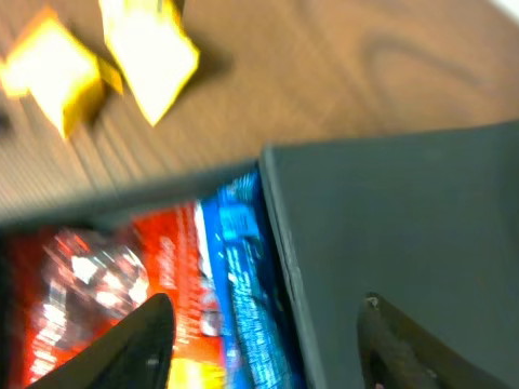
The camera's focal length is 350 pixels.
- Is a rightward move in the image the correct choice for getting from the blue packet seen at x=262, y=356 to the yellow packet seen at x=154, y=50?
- No
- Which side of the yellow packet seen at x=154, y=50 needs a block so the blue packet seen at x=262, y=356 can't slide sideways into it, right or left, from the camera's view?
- Right
